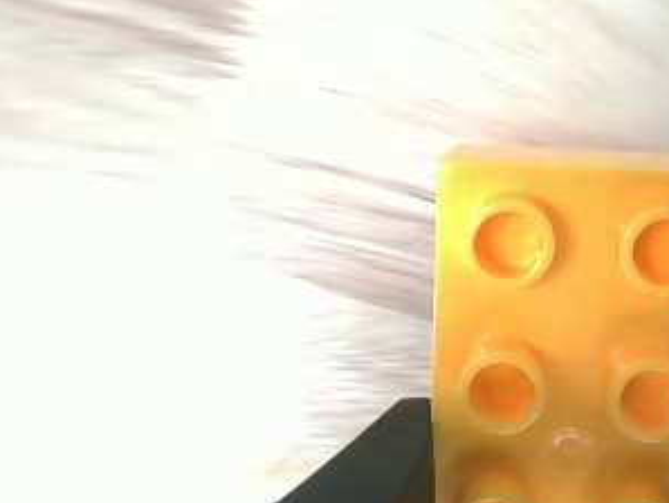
Measured from the camera, the point at 459,3 is 193 millimeters away.
From the lens, the point at 283,331 is about 202 millimeters away.
The point at 326,447 lies at a distance from the point at 214,409 of about 27 millimeters.
The depth of the point at 326,447 is 200 millimeters.
The point at 52,441 lies at roughly 216 millimeters from the camera.
The camera sees the point at 70,162 at a depth of 215 millimeters.
The z-distance from the camera to the point at 214,409 is 206 millimeters.
